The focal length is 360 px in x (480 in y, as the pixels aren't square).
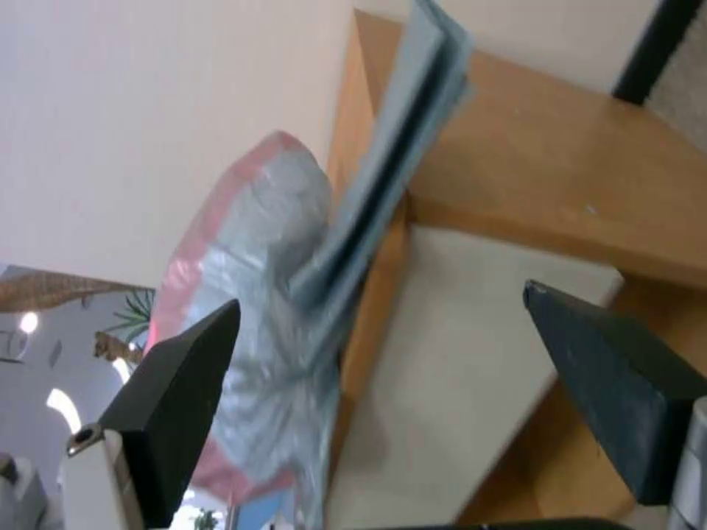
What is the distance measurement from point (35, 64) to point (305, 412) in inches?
19.68

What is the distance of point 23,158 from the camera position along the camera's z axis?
503mm

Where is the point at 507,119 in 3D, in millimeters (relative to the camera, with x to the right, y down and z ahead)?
(144, -105, 335)

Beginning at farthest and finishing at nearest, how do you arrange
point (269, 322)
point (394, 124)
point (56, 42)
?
1. point (56, 42)
2. point (269, 322)
3. point (394, 124)

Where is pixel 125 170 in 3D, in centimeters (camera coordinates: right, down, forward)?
(-34.4, -10.9, 52.8)

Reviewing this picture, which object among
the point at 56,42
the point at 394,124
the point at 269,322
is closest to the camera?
the point at 394,124

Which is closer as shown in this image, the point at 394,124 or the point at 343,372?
the point at 394,124

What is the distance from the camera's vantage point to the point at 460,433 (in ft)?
1.06

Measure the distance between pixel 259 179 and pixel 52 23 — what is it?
0.38 metres

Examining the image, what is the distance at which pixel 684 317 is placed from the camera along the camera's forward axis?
1.273 ft

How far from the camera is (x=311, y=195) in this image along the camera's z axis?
0.29 m

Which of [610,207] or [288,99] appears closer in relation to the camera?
[610,207]

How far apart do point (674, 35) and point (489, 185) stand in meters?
0.45

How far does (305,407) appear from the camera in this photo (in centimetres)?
26.3

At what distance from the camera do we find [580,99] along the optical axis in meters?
0.46

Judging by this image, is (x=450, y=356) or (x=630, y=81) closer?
(x=450, y=356)

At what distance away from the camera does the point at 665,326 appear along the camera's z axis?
1.332 ft

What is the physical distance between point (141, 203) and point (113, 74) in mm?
148

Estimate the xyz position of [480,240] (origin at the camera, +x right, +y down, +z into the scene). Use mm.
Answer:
(81, -13, 230)

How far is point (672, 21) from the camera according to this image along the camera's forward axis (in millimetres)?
464

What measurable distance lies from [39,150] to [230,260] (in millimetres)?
466

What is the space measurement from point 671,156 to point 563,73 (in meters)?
0.16

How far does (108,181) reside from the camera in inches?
20.98
